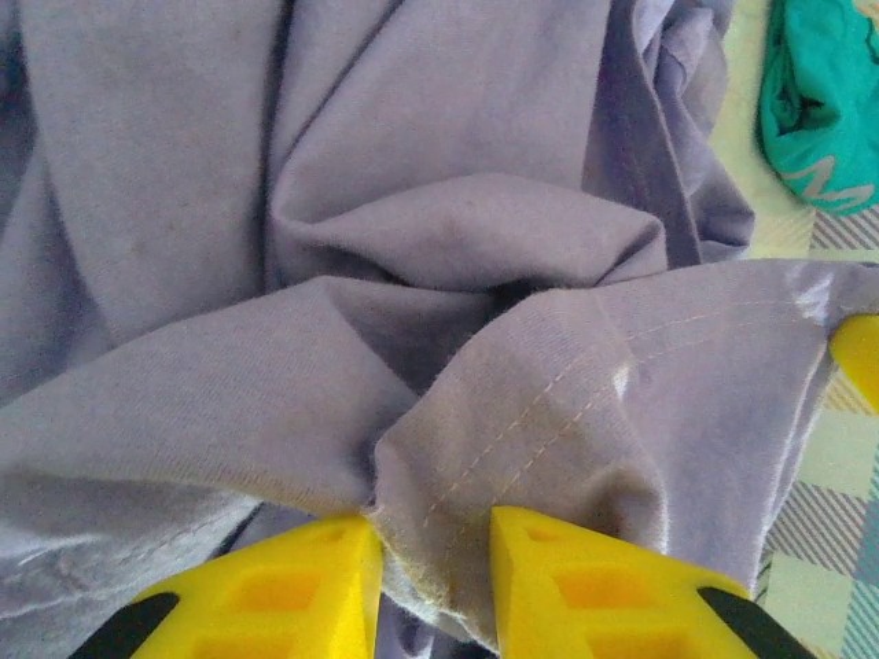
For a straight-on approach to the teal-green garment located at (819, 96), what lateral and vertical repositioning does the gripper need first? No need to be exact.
right 25 centimeters, up 6 centimeters
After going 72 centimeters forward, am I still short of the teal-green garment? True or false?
false
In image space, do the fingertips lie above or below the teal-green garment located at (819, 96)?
below
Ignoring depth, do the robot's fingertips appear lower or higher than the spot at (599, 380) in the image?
lower
